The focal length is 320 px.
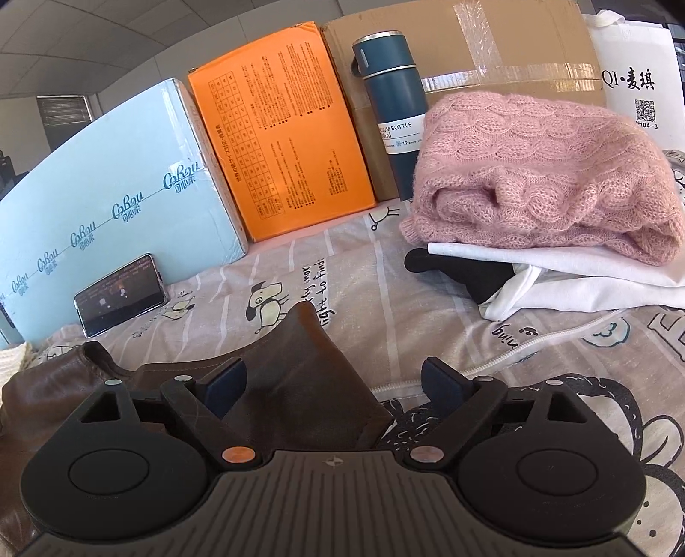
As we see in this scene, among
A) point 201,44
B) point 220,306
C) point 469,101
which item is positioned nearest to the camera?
point 469,101

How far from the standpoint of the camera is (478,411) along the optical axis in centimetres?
7.1

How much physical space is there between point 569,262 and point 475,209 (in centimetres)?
6.9

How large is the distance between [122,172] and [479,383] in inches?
17.67

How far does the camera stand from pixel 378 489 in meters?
0.047

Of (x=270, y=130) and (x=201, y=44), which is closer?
(x=270, y=130)

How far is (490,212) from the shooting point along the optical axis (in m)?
0.158

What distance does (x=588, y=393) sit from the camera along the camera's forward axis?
0.350 ft

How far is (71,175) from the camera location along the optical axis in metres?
0.317

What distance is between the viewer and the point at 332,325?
21.6 cm

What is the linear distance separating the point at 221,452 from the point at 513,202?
0.553 ft

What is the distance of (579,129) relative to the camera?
0.159m

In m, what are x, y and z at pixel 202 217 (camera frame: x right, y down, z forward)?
(-0.173, -0.092, 0.397)

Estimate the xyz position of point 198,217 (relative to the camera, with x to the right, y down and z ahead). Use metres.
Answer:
(-0.178, -0.092, 0.396)

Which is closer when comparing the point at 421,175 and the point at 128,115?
the point at 421,175

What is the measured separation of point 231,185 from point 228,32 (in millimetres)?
3609

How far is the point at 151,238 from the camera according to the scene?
386 mm

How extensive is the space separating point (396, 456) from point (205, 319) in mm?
255

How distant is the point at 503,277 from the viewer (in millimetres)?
181

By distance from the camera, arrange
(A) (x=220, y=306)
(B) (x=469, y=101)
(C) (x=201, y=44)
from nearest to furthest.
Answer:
(B) (x=469, y=101) → (A) (x=220, y=306) → (C) (x=201, y=44)

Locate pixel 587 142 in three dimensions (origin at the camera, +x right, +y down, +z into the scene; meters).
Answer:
(0.178, -0.100, 0.152)

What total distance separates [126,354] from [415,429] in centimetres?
28.6

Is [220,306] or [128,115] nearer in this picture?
[220,306]
